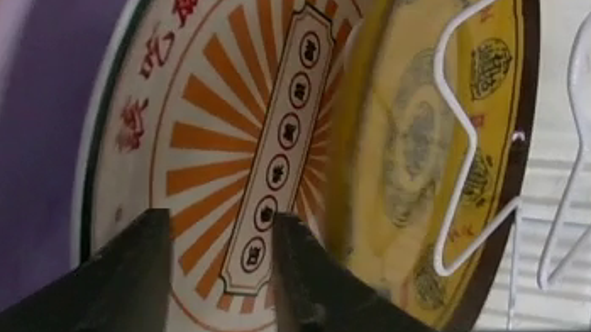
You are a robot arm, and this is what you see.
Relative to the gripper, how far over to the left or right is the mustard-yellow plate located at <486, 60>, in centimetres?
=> right 8.9 cm
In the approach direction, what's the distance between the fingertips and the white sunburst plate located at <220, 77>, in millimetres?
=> approx. 42 mm
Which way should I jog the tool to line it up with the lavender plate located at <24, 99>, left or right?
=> left
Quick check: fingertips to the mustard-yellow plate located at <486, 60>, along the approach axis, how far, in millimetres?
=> approx. 83 mm
